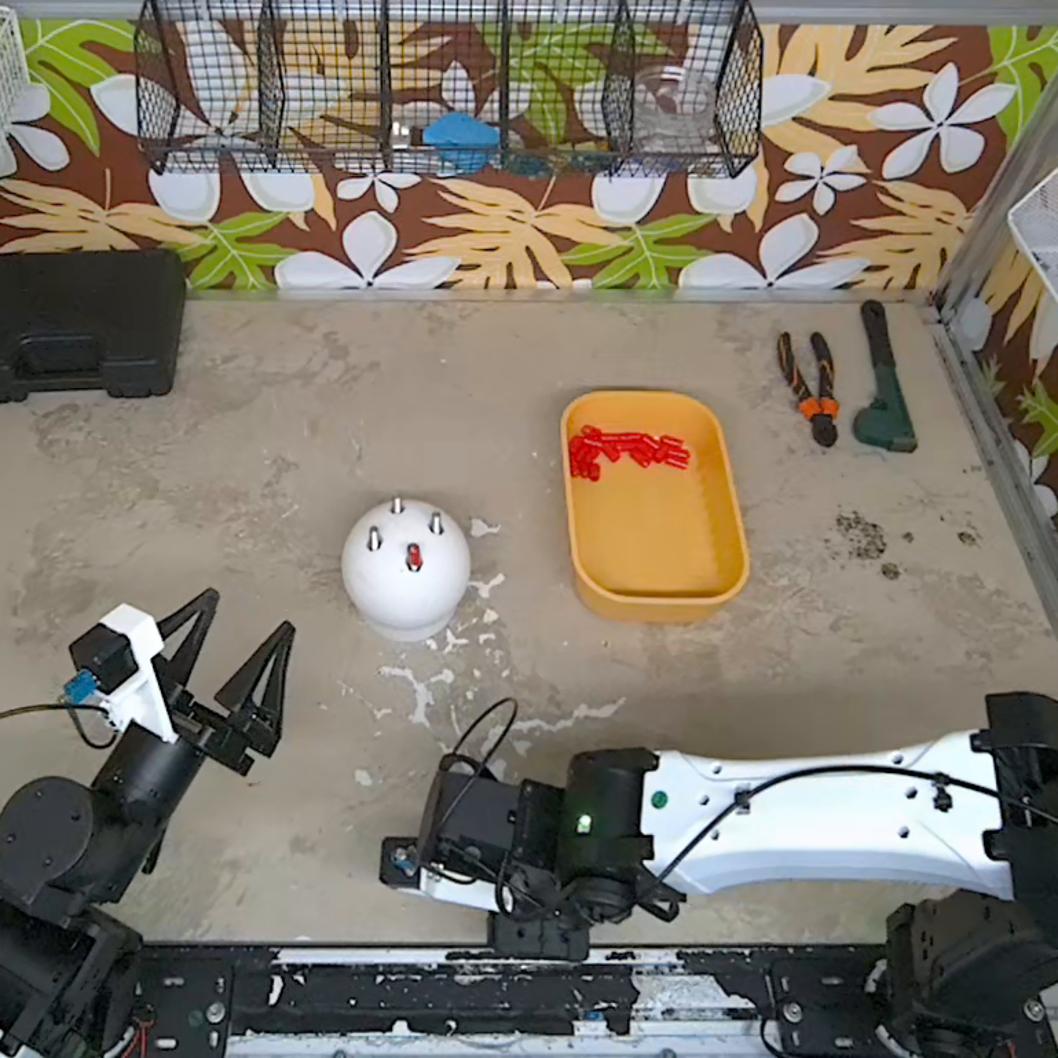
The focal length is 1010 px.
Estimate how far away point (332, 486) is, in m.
1.06
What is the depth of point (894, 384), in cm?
113.5
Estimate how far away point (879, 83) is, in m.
1.04
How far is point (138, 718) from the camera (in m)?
0.66
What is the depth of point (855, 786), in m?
0.49
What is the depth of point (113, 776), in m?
0.66
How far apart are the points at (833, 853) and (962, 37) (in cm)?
85.0
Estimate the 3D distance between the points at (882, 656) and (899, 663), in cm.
1.6
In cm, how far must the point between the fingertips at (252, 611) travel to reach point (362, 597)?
18.7
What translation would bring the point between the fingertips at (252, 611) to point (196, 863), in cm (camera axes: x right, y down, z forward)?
-6.3, 22.8, 9.8
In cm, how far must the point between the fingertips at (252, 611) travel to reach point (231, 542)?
29.2
